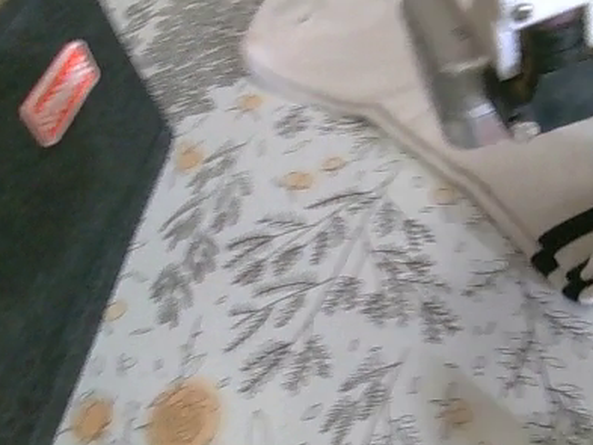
Which is farther away in this picture, the point at (x=559, y=41) or the glossy red tag @ (x=58, y=91)? Answer: glossy red tag @ (x=58, y=91)
Depth estimate for the point at (x=583, y=18), please. Use mm. Roughly is fine. Answer: 108
100 mm — is the point at (x=503, y=287) closer than that to the camera? Answer: No
how far the point at (x=503, y=287) from the point at (x=559, y=41)
Use mm. Roughly is fine. Answer: 124
Please tell me the depth of the point at (x=367, y=311) as seen from the camera. Use mm. Roughly is fine. Answer: 223
